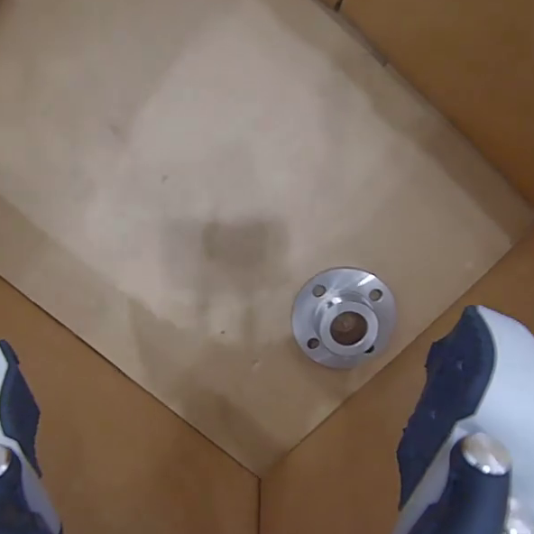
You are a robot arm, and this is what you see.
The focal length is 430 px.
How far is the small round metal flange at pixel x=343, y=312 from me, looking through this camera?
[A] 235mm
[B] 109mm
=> A
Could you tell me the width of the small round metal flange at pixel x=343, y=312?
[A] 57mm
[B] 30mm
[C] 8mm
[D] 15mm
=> A
